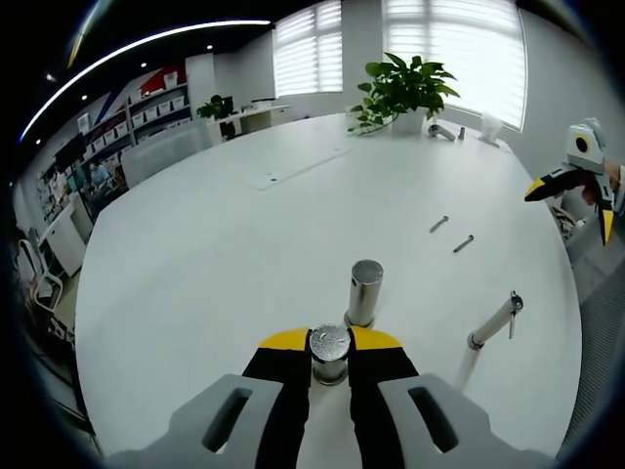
Input: Hey, which is nearer the camera, the spot at pixel 310,284 or the spot at pixel 224,85?
Output: The spot at pixel 310,284.
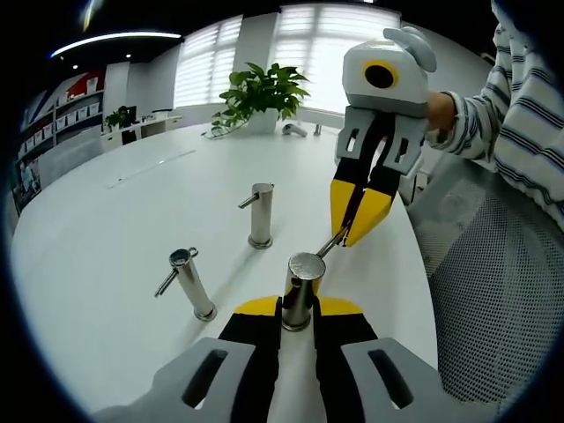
Input: Hey, which is nearer the camera, the spot at pixel 419,278 or the spot at pixel 320,315?
Output: The spot at pixel 320,315.
